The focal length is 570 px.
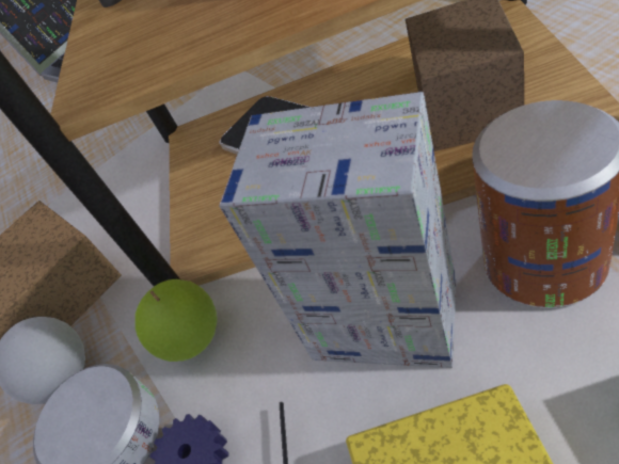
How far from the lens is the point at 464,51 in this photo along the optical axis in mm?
427

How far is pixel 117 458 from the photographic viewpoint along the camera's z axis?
0.354 m

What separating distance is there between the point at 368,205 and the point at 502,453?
0.490ft

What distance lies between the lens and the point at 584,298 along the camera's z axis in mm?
365

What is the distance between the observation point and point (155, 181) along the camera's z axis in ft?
1.895

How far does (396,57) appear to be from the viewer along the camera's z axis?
0.572 metres

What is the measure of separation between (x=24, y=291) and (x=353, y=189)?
316mm

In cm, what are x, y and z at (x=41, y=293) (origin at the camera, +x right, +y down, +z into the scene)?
(-22.0, 5.1, 44.8)

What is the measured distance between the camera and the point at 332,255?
0.291 m

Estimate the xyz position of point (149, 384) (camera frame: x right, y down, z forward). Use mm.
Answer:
(-121, 116, 420)

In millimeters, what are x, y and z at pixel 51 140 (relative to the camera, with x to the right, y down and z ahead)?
(-156, -56, 333)

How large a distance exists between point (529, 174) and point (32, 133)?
0.915 feet

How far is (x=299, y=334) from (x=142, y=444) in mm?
130

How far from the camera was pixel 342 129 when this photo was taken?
0.929ft

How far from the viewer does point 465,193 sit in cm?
44.5

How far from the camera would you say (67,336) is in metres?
0.414

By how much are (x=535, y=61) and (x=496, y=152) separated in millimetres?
233
